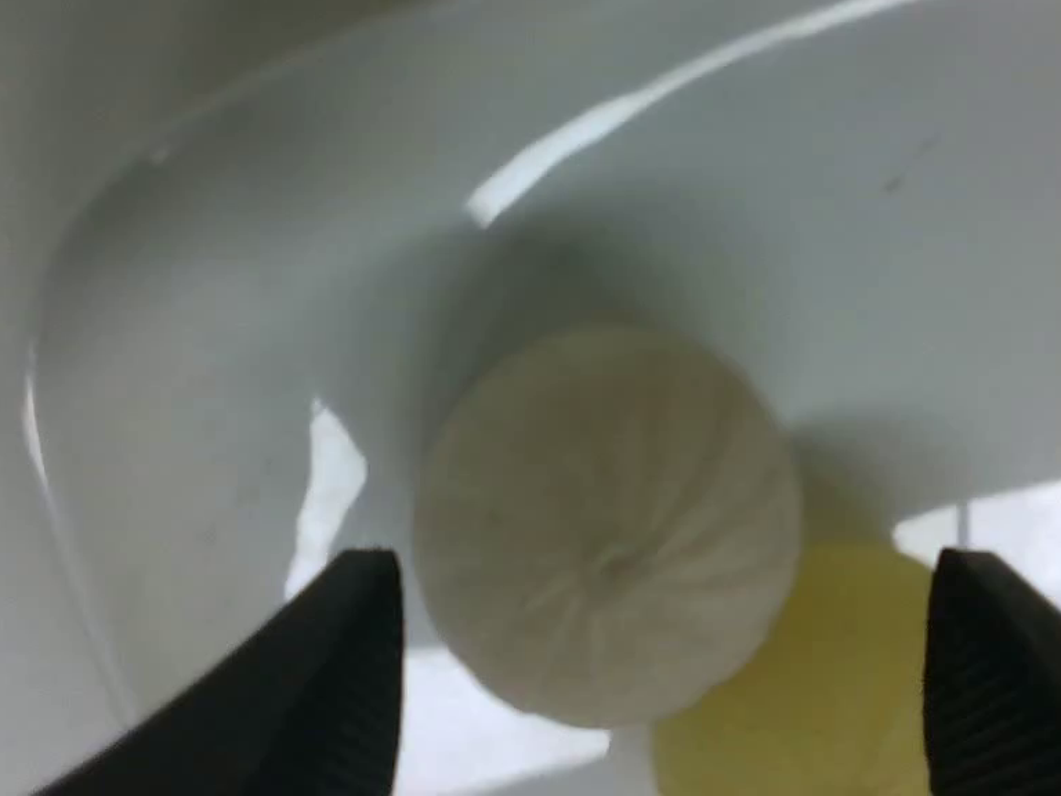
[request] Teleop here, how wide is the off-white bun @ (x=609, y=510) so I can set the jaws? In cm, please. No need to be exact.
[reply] About 5 centimetres
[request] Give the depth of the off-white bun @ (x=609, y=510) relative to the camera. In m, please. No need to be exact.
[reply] About 0.15 metres
